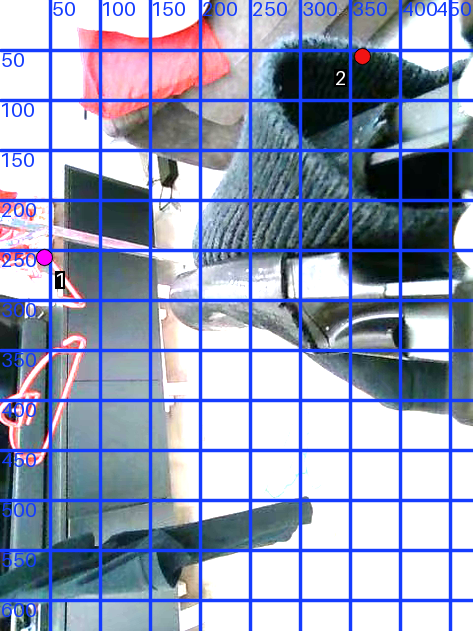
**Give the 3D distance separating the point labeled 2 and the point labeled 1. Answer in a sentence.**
The real-world distance between the point labeled 2 and the point labeled 1 is approximately 1.61 m.

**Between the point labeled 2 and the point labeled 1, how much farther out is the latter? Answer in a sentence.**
The camera's distance to the point labeled 1 is greater than its distance to the point labeled 2 by 1.42 m.

